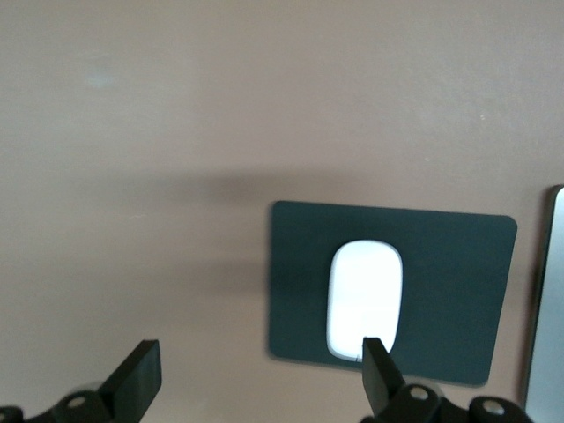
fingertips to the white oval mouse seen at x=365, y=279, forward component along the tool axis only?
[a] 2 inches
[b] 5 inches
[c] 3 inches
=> [b] 5 inches
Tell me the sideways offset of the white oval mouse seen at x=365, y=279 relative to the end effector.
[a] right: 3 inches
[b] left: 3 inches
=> [a] right: 3 inches
